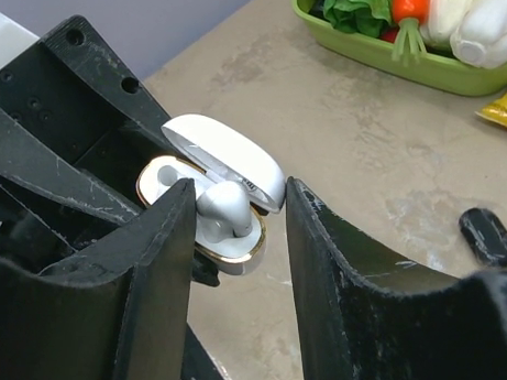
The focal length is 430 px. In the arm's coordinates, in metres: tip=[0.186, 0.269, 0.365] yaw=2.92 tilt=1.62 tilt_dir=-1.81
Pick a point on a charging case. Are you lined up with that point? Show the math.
Charging case: pixel (222, 155)
Where the gripper would land, going straight down: (241, 187)
Error right in the image ≈ -0.003 m
Error up in the image ≈ 0.006 m
Image right, in the arm's axes = (cos(yaw), sin(yaw)) = (cos(2.92), sin(2.92)) = (-0.976, 0.220)
Image up, in the arm's axes = (-sin(yaw), cos(yaw)) = (-0.220, -0.976)
Move = error right × image right + error up × image up = -0.003 × (-0.976, 0.220) + 0.006 × (-0.220, -0.976) = (0.002, -0.007) m
New position = tip + move = (0.186, 0.269) + (0.002, -0.007) = (0.188, 0.262) m
Length of the move = √(0.002² + (-0.007)²) = 0.007 m
Lined up (within 0.02 m)? 0.007 < 0.02, so yes
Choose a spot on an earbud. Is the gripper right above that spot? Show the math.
Earbud: pixel (222, 203)
Where the gripper would land, going straight down: (241, 187)
Error right in the image ≈ -0.005 m
Error up in the image ≈ -0.008 m
Image right, in the arm's axes = (cos(yaw), sin(yaw)) = (cos(2.92), sin(2.92)) = (-0.976, 0.220)
Image up, in the arm's axes = (-sin(yaw), cos(yaw)) = (-0.220, -0.976)
Move = error right × image right + error up × image up = -0.005 × (-0.976, 0.220) + (-0.008) × (-0.220, -0.976) = (0.007, 0.007) m
New position = tip + move = (0.186, 0.269) + (0.007, 0.007) = (0.193, 0.276) m
Length of the move = √(0.007² + 0.007²) = 0.010 m
Lined up (within 0.02 m)? 0.010 < 0.02, so yes
